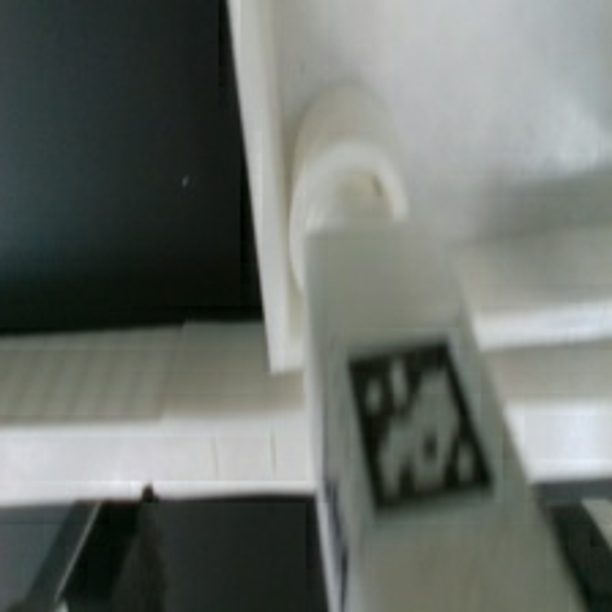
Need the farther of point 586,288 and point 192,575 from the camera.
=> Point 192,575 is more distant.
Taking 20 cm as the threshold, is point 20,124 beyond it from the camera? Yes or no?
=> No.
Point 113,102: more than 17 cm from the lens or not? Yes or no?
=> No.
